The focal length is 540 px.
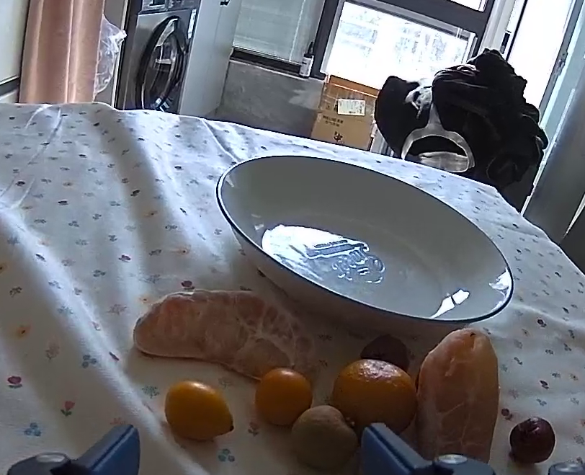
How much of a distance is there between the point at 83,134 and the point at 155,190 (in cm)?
14.5

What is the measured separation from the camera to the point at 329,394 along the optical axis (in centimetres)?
25.7

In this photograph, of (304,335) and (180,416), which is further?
(304,335)

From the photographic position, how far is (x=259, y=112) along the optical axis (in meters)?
2.950

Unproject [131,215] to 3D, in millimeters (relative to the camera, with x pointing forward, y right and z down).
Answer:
(361, -111, -17)

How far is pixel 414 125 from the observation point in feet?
4.292

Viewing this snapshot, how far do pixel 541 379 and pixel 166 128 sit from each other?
1.355ft

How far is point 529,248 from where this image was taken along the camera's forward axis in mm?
509

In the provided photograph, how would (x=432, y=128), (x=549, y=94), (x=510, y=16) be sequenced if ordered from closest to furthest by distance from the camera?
1. (x=432, y=128)
2. (x=549, y=94)
3. (x=510, y=16)

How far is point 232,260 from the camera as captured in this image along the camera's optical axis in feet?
1.098

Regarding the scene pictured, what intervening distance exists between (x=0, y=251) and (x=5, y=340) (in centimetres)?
6.8

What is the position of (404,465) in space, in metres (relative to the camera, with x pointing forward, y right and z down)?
(0.106, 0.025, 0.048)

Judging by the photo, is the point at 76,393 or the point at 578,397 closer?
the point at 76,393

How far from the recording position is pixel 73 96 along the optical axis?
4.155 feet

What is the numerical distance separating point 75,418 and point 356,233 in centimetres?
26.0

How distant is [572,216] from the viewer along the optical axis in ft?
4.311

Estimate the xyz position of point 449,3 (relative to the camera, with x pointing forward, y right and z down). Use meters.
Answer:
(2.575, 0.839, -1.252)

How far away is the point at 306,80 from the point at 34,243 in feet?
8.815

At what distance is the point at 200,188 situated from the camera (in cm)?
42.1

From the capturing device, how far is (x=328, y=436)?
0.210 meters

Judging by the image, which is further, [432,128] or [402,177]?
[432,128]

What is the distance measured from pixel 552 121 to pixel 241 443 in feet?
5.267

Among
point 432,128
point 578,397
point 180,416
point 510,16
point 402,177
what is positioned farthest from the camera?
point 510,16
